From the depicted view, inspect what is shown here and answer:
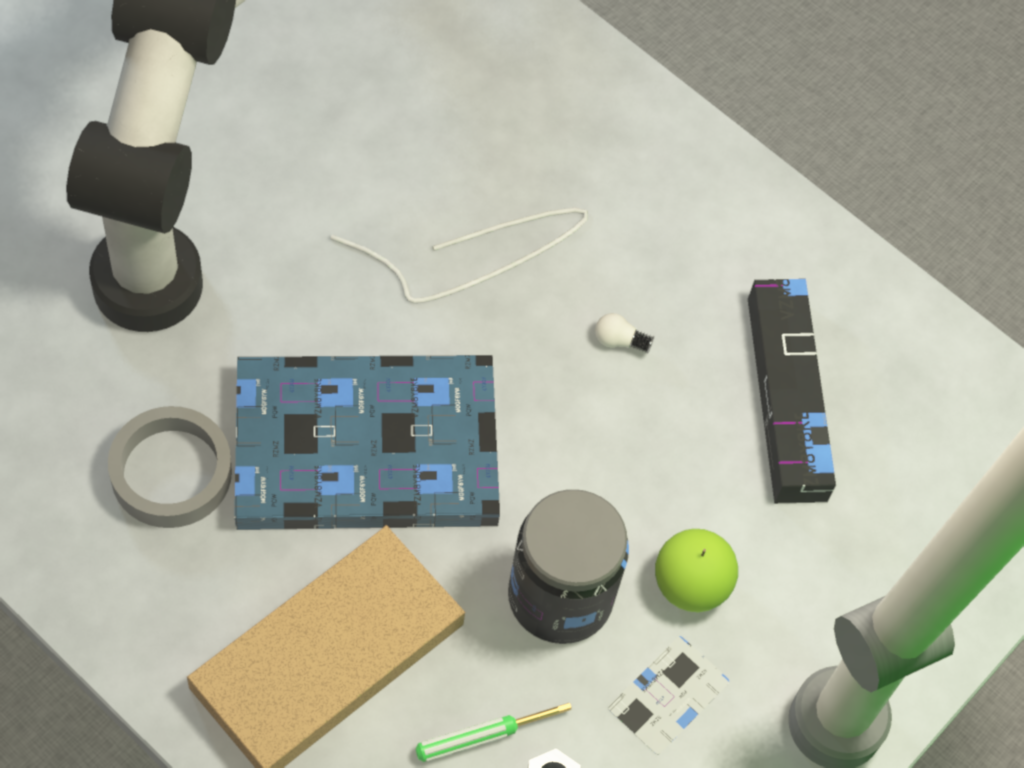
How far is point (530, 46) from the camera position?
1.88 meters

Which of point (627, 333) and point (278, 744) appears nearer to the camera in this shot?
point (278, 744)

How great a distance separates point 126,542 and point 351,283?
0.30 m

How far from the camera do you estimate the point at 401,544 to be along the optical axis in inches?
63.53

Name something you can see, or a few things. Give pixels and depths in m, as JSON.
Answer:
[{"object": "jar", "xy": [568, 566], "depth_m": 1.516}, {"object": "box", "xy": [326, 651], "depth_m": 1.568}]

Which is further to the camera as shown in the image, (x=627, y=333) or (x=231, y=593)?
(x=627, y=333)

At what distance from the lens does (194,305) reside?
1.72 meters

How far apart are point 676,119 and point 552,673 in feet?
1.78

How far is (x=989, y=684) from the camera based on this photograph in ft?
8.36

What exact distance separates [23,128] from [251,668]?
1.818 ft

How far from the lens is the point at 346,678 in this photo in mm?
1559

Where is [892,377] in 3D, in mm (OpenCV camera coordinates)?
(324, -6, 1749)

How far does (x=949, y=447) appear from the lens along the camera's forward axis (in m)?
1.72

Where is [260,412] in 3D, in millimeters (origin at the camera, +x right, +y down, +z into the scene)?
(-204, 23, 1663)

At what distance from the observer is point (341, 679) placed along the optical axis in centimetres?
155.9

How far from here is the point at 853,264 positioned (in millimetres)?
1799

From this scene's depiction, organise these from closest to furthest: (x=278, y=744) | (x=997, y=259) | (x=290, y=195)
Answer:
1. (x=278, y=744)
2. (x=290, y=195)
3. (x=997, y=259)

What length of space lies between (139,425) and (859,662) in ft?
1.99
